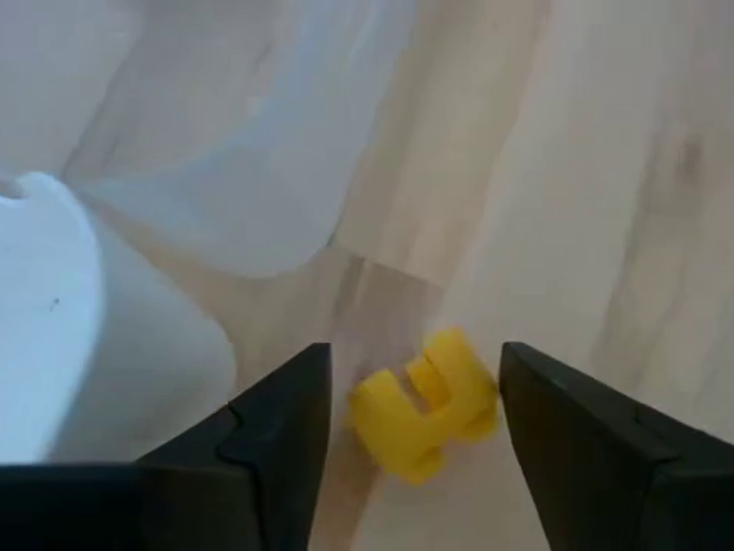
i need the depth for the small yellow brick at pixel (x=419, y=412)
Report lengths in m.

0.125

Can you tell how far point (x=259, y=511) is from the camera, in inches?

2.3

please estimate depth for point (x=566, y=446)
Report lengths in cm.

7.7

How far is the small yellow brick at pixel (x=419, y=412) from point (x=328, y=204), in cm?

6.7

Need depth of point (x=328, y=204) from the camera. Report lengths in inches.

5.9

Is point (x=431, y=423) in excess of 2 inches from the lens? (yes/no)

yes

